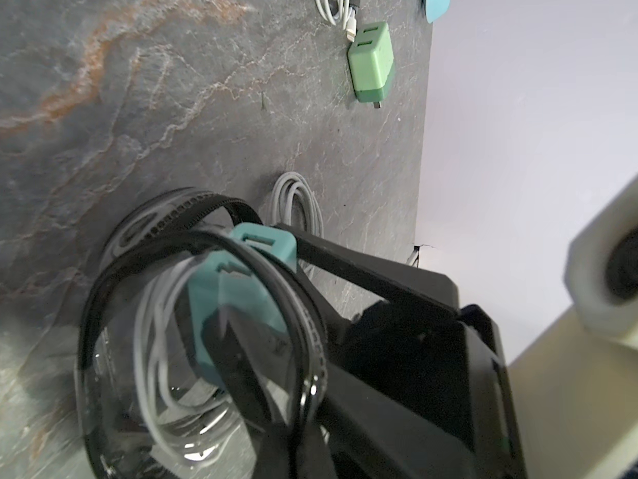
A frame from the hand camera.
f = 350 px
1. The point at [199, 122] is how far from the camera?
15.5 centimeters
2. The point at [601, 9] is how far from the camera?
55.4 centimeters
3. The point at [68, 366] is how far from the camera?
11.2 centimeters
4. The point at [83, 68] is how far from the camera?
10.6 centimeters
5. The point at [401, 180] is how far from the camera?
52.9 centimeters
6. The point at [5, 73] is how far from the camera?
8.7 centimeters
